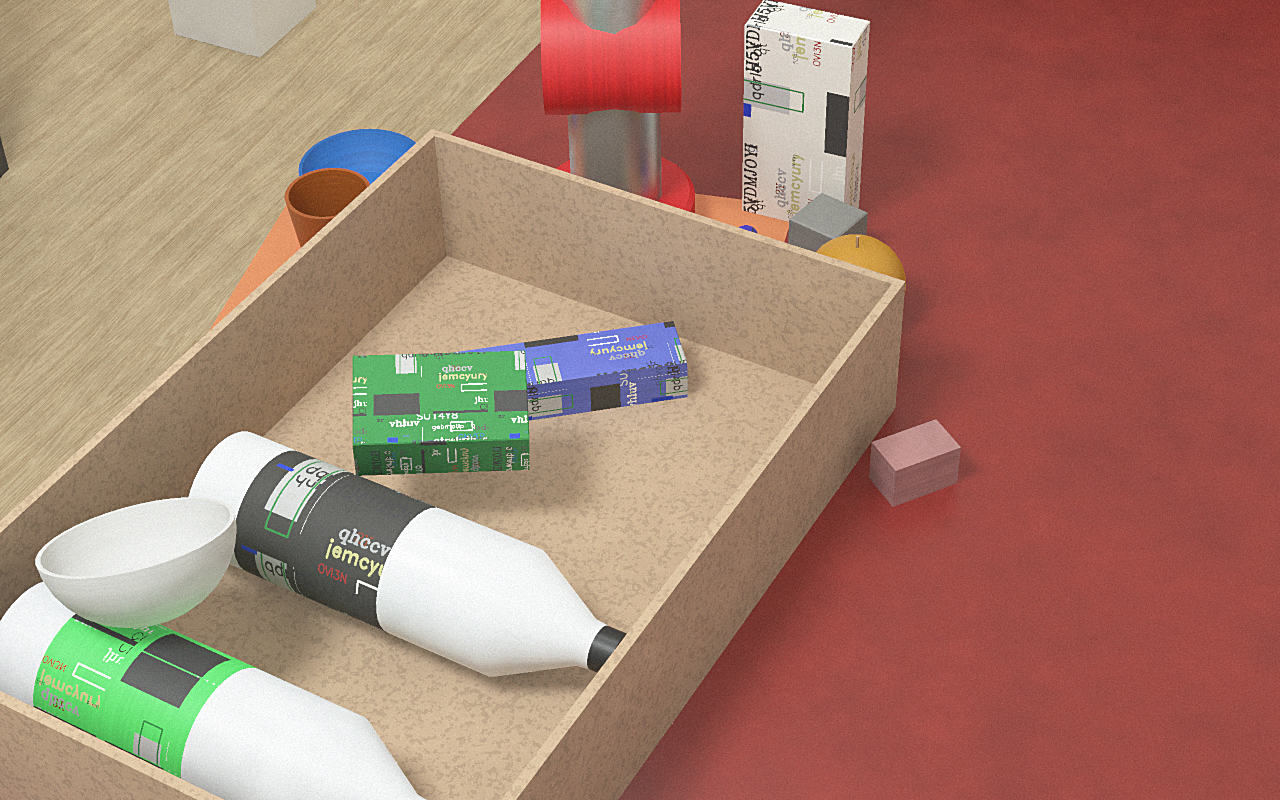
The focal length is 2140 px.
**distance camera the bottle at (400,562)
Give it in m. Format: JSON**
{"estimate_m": 1.36}

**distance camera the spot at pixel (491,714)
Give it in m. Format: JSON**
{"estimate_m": 1.37}

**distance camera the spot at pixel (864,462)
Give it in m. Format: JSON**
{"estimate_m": 1.54}

